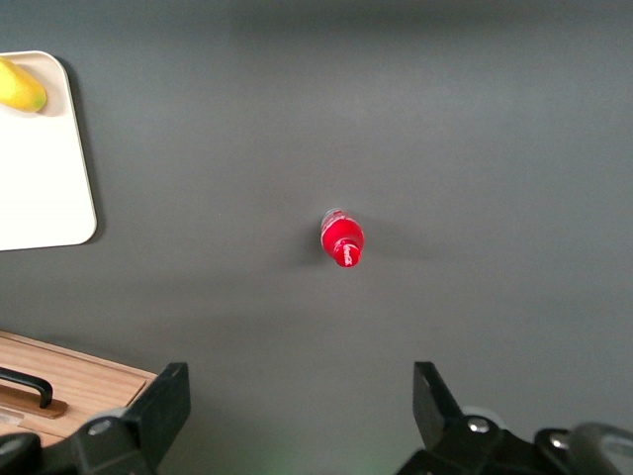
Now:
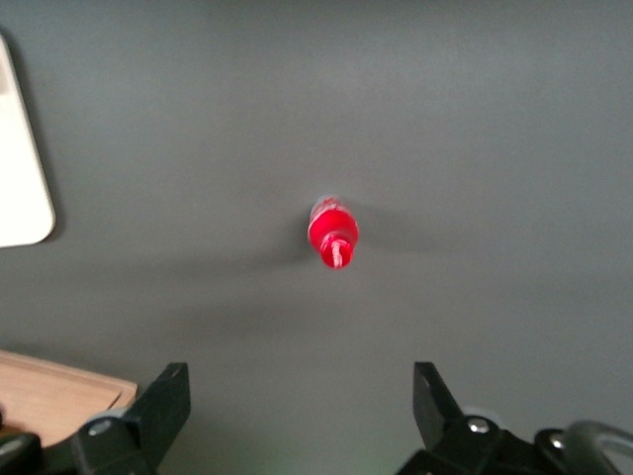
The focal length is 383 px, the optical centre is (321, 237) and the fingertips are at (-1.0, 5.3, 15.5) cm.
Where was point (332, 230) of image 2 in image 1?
[343, 236]
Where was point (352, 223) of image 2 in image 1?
[359, 231]
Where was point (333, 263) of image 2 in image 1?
[344, 263]
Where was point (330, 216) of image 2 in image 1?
[341, 224]
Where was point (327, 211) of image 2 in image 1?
[338, 220]
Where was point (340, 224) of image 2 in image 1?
[350, 231]
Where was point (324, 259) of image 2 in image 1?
[337, 260]
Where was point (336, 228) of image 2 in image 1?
[346, 234]
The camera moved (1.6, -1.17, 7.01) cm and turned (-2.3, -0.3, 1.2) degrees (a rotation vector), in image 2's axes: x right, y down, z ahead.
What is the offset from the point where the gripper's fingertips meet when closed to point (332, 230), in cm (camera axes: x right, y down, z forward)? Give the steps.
Match in image 1: (343, 236)
Lens distortion: small
Corrected for the turn = (343, 236) rotated by (2.3, 0.3, -1.2) degrees = (345, 220)
Shift in x = 345 - 332 = 13 px
Pixels from centre = 345 - 321 = 24 px
Depth = (focal length * move right - pixels from centre * move ahead) / shift = (383 * 1.6 - 24 * 7.01) / 13 = (612.8 - 168.24) / 13 = 444.56 / 13 = 34.2 cm
Right of the camera = (x - centre x) * depth / focal length = (332 - 321) * 34.2 / 383 = 1.0 cm
Down from the camera = (y - centre y) * depth / focal length = (230 - 237) * 34.2 / 383 = -0.6 cm
Offset = (right, down, depth) - fingertips = (1.0, -0.6, 34.2) - (-1.0, 5.3, 15.5) = (2.0, -5.9, 18.7) cm
Between the fingers? no
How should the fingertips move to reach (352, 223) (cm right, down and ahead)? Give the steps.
Match in image 1: (359, 231)
Lens distortion: small
Corrected for the turn = (359, 231) rotated by (2.3, 0.3, -1.2) degrees = (361, 215)
Shift in x = 361 - 352 = 9 px, too small to triangulate
Depth: about 36.8 cm
Right of the camera = (x - centre x) * depth / focal length = (352 - 321) * 36.8 / 383 = 3.0 cm
Down from the camera = (y - centre y) * depth / focal length = (223 - 237) * 36.8 / 383 = -1.3 cm
Offset = (right, down, depth) - fingertips = (3.0, -1.3, 36.8) - (-1.0, 5.3, 15.5) = (4.0, -6.6, 21.3) cm
Between the fingers? no
